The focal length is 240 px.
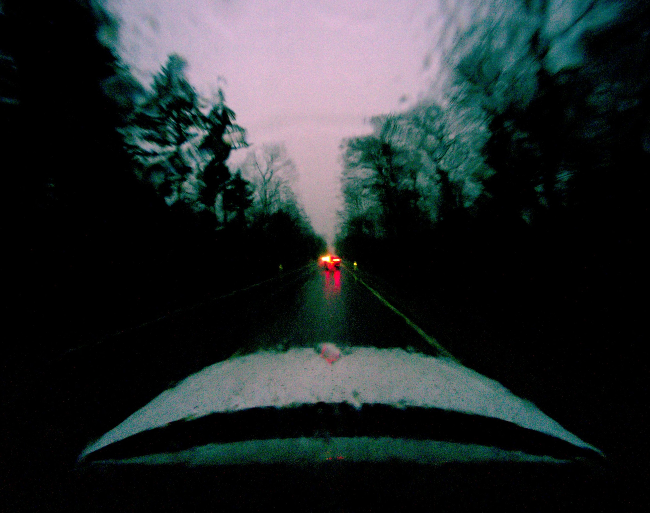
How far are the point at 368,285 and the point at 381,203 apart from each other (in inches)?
992

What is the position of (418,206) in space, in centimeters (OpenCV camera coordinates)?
(866, -473, 2370)

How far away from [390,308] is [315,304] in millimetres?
2332

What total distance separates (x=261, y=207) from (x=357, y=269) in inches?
945

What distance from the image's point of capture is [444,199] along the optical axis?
64.5ft

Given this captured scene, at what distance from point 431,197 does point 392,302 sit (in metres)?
14.3

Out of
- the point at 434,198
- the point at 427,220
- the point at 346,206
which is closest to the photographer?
the point at 434,198

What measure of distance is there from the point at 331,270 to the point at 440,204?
1438 cm

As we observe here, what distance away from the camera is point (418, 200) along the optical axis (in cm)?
2383

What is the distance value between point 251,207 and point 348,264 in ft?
50.8

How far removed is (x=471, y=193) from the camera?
1473 cm

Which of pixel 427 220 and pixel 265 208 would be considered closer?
pixel 427 220

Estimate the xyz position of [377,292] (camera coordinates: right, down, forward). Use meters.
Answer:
(1.96, 1.54, 10.03)

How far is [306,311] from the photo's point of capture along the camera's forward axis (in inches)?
277

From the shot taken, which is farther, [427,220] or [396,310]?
[427,220]

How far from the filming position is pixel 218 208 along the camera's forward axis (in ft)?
80.7

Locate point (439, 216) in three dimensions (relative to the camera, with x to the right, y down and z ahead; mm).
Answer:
(8959, -3101, 19872)

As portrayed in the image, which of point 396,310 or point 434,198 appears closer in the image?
point 396,310

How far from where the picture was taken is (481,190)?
13.6 m

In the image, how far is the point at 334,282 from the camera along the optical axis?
2936 centimetres

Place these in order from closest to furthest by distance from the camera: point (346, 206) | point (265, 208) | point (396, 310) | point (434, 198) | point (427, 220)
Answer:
point (396, 310)
point (434, 198)
point (427, 220)
point (346, 206)
point (265, 208)

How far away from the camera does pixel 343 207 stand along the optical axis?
35.5 m

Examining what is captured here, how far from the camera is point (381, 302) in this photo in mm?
8168
